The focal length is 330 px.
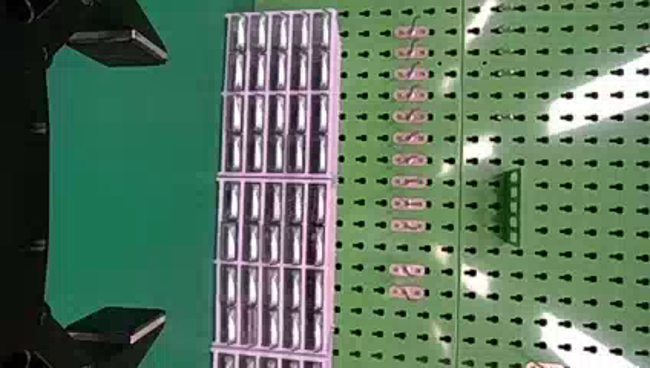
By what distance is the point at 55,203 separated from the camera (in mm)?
315

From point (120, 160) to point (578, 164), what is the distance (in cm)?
86.4

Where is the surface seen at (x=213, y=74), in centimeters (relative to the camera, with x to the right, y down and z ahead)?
(-21.4, -21.4, 62.7)

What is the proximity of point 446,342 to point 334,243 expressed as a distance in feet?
1.097

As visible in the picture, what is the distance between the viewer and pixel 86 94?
1.138ft

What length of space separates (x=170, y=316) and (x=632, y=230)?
91.7cm

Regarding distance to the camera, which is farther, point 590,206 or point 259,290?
point 590,206

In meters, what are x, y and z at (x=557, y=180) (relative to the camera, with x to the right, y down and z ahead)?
(0.507, -0.015, 0.721)

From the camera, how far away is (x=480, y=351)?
2.384 feet

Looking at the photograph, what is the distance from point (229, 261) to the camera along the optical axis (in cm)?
63.7

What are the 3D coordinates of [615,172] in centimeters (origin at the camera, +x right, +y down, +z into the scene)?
(62.4, -3.1, 70.7)

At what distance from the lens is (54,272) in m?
0.316

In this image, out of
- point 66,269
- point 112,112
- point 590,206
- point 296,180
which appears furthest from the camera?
point 590,206

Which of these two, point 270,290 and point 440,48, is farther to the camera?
point 440,48

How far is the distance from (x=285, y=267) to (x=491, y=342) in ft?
1.631

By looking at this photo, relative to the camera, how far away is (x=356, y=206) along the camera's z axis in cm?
77.0

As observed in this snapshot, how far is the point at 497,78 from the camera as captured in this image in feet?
2.454

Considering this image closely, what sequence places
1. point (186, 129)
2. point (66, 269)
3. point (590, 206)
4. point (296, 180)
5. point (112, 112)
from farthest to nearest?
1. point (590, 206)
2. point (296, 180)
3. point (186, 129)
4. point (112, 112)
5. point (66, 269)

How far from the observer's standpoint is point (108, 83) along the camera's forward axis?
0.376 metres

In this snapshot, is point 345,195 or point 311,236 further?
point 345,195

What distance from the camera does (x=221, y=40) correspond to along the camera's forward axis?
2.154ft

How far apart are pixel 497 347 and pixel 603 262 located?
0.949ft

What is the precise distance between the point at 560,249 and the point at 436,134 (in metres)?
0.367
